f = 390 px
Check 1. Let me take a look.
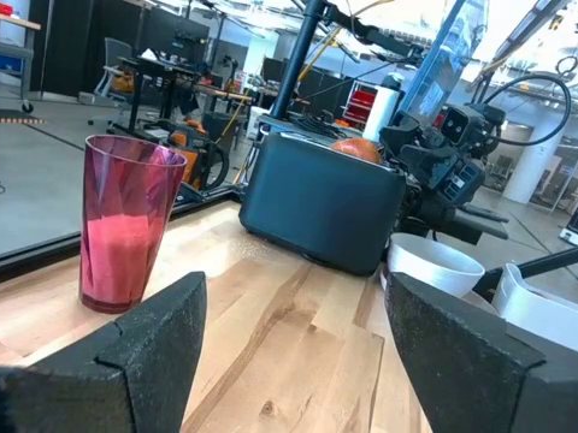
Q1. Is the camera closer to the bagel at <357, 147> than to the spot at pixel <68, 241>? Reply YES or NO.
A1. NO

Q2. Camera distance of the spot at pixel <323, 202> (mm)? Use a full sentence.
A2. Looking through the camera, the spot at pixel <323, 202> is about 603 millimetres away.

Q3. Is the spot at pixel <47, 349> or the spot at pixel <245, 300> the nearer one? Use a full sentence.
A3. Looking at the spot at pixel <47, 349> and the spot at pixel <245, 300>, what sits nearer the lens is the spot at pixel <47, 349>.

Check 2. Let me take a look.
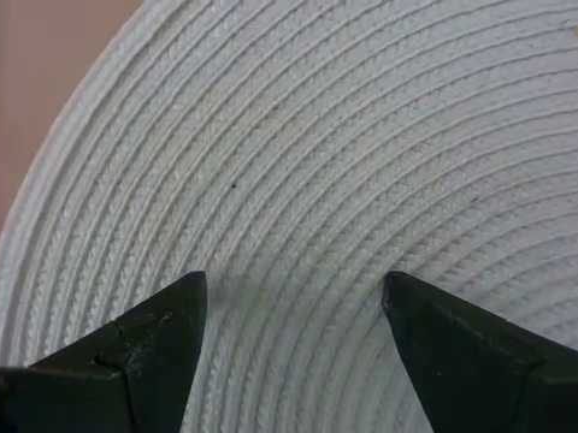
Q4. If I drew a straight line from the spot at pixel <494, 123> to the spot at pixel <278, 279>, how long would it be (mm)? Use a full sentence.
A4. Measured point to point, the spot at pixel <494, 123> and the spot at pixel <278, 279> are 70 millimetres apart.

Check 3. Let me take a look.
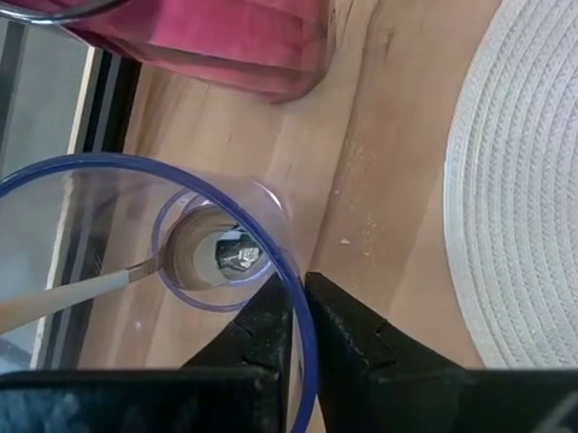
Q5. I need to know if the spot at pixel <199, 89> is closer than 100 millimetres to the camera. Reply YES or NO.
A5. NO

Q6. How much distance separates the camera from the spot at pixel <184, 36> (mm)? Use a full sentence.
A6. The camera is separated from the spot at pixel <184, 36> by 93 millimetres.

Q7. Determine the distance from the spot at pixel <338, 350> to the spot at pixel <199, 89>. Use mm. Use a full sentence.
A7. Going straight from the spot at pixel <338, 350> to the spot at pixel <199, 89> covers 200 millimetres.

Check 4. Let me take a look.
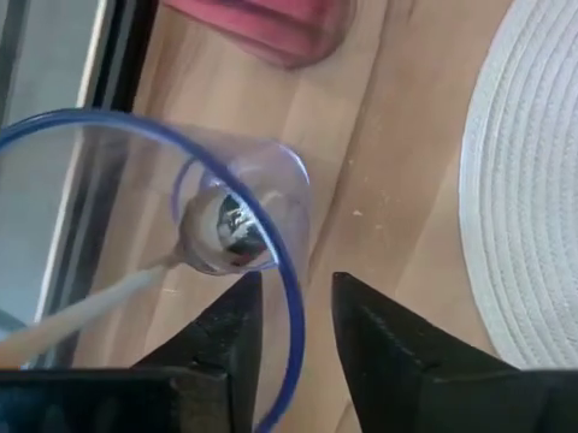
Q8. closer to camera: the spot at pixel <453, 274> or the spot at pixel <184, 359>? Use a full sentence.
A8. Between the spot at pixel <453, 274> and the spot at pixel <184, 359>, the lens is nearest to the spot at pixel <184, 359>.

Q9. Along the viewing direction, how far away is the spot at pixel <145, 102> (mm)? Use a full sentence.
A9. Seen from the camera, the spot at pixel <145, 102> lies at a depth of 239 millimetres.

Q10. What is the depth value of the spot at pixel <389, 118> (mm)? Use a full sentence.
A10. Judging by eye, the spot at pixel <389, 118> is 206 millimetres from the camera.

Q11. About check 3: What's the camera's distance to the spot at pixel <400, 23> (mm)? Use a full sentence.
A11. The estimated depth of the spot at pixel <400, 23> from the camera is 204 millimetres.

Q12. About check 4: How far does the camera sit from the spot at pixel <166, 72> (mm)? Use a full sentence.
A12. Relative to the camera, the spot at pixel <166, 72> sits at a depth of 233 millimetres.

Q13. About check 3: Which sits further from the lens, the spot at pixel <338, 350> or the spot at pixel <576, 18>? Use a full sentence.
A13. Checking the spot at pixel <576, 18> against the spot at pixel <338, 350>, the farther from the camera turns out to be the spot at pixel <576, 18>.

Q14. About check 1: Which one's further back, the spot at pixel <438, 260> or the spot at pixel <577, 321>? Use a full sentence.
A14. In terms of distance to the camera, between the spot at pixel <438, 260> and the spot at pixel <577, 321> the larger belongs to the spot at pixel <438, 260>.

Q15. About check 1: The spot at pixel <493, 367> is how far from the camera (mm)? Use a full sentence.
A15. Relative to the camera, the spot at pixel <493, 367> sits at a depth of 67 millimetres.

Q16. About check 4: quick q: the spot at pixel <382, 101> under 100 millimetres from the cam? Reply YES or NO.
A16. NO

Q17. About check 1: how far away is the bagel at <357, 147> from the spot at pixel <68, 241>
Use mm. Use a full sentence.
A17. The direct distance between the spot at pixel <68, 241> and the bagel at <357, 147> works out to 425 millimetres.

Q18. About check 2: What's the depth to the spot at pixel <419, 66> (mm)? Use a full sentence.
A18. Judging by eye, the spot at pixel <419, 66> is 105 millimetres from the camera.

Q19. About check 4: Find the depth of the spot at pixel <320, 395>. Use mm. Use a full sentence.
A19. Looking through the camera, the spot at pixel <320, 395> is about 240 millimetres away.

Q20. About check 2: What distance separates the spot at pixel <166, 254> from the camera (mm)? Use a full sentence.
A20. Along the camera's viewing axis, the spot at pixel <166, 254> is 108 millimetres out.

